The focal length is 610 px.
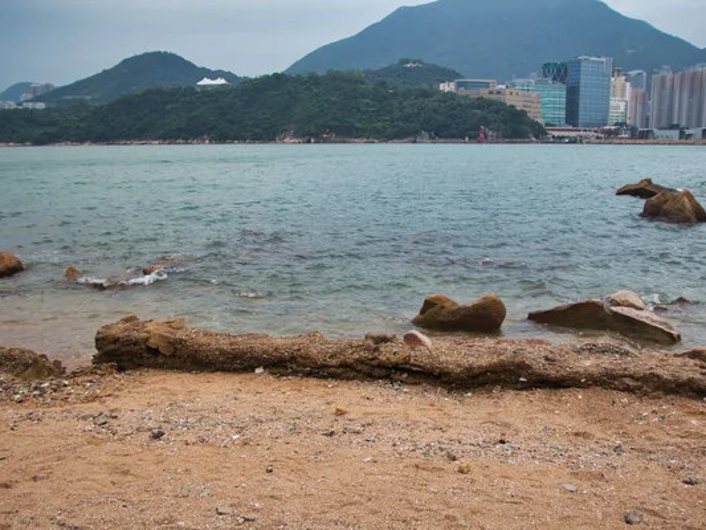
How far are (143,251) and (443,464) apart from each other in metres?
16.7

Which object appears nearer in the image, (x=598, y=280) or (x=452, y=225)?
(x=598, y=280)

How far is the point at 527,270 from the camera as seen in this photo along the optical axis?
1713 cm

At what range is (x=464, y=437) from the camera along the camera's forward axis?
6281 mm

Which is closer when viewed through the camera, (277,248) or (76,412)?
(76,412)

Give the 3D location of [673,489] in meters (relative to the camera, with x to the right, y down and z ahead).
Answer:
(2.72, 1.91, 5.23)

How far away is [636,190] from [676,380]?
1273 inches

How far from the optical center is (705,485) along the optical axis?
530 cm

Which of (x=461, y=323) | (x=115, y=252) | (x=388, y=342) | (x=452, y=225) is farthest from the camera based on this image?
(x=452, y=225)

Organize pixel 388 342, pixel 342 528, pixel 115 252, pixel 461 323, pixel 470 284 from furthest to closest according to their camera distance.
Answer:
1. pixel 115 252
2. pixel 470 284
3. pixel 461 323
4. pixel 388 342
5. pixel 342 528

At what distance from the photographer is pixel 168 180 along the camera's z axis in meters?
53.0

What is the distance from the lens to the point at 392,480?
17.3ft

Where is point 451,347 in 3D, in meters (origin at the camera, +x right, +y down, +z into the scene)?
(1.37, 1.16, 8.58)

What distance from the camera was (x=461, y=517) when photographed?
4708 millimetres

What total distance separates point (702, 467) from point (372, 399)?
3.50 m

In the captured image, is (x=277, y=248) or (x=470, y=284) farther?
(x=277, y=248)

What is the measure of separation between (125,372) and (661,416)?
6996 millimetres

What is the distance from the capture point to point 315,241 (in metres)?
21.8

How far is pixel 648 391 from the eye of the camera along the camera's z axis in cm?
751

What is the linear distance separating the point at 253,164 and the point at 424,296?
6439cm

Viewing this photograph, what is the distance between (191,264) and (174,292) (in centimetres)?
332

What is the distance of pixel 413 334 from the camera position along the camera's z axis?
8994 mm

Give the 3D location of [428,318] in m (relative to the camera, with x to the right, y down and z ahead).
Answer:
(1.44, 1.02, 11.67)
